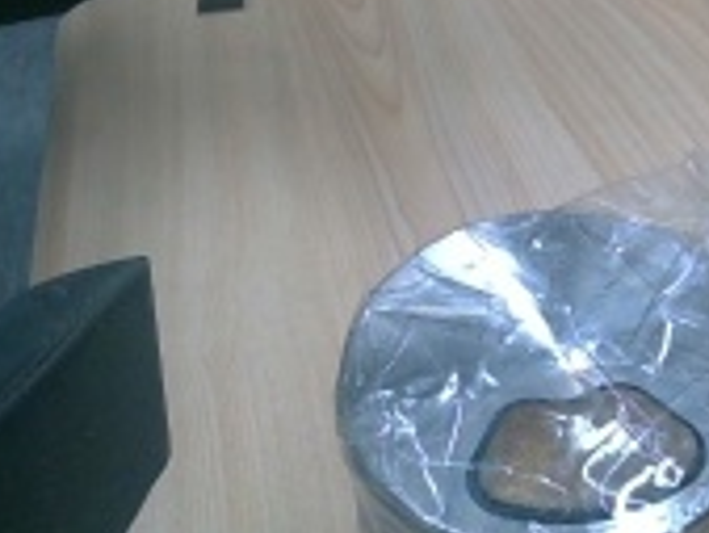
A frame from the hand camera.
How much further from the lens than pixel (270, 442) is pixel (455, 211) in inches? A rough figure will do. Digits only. 3
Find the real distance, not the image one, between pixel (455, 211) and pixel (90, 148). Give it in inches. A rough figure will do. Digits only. 7
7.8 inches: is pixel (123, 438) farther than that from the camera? nope
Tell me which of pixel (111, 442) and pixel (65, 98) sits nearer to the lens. pixel (111, 442)
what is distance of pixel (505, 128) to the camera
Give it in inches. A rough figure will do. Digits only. 15
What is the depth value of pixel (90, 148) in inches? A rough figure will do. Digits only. 17
